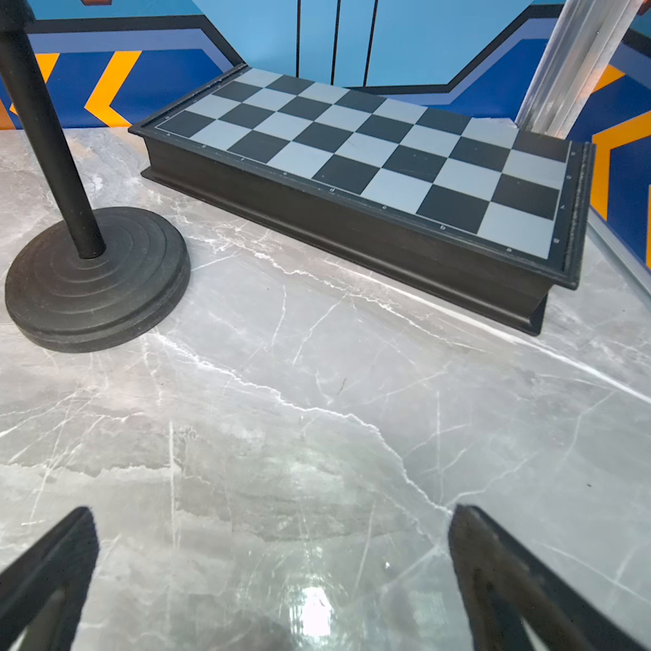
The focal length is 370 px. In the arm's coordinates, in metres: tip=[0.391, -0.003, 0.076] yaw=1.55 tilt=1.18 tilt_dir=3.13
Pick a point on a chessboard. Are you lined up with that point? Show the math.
Chessboard: pixel (433, 184)
Where the gripper would land if it went straight down: (280, 571)
Gap right in the image ≈ 0.101 m
Gap up in the image ≈ 0.194 m
Image right, in the arm's axes = (cos(yaw), sin(yaw)) = (cos(1.55), sin(1.55)) = (0.021, 1.000)
Image up, in the arm's axes = (-sin(yaw), cos(yaw)) = (-1.000, 0.021)
Move = gap right * image right + gap up * image up = 0.101 * (0.021, 1.000) + 0.194 * (-1.000, 0.021) = (-0.192, 0.105) m
Goal = tip + move = (0.391, -0.003) + (-0.192, 0.105) = (0.199, 0.102) m
Distance to move = sqrt((-0.192)^2 + 0.105^2) = 0.219 m
Lined up (within 0.02 m)? 0.219 >= 0.02, so no
